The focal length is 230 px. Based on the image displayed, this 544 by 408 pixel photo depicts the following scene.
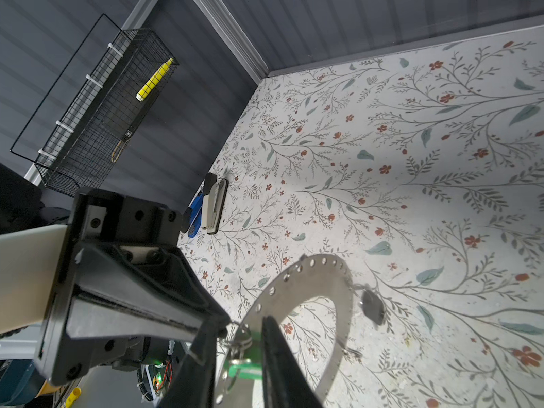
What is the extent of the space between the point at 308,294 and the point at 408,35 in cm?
56.9

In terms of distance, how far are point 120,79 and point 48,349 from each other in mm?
628

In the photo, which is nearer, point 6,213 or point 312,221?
point 6,213

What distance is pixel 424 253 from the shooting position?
1.067 ft

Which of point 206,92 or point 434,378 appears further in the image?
point 206,92

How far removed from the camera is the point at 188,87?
0.67 metres

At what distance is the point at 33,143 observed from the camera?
0.45 meters

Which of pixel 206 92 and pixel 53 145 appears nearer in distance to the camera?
pixel 53 145

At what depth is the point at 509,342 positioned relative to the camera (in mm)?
259

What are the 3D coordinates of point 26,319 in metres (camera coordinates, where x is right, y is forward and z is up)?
(-0.128, 0.103, -0.057)

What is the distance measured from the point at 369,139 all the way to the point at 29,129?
28.56 inches

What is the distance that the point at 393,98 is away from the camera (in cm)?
44.9

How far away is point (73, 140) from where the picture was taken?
1.617 ft

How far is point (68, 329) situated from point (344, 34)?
68.4 centimetres

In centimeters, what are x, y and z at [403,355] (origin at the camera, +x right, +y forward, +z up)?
(14.8, 29.4, -16.4)

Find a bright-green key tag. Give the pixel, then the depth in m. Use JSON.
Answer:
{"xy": [244, 369], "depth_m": 0.096}

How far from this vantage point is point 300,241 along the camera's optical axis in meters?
0.43

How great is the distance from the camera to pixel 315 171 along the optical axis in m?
0.48
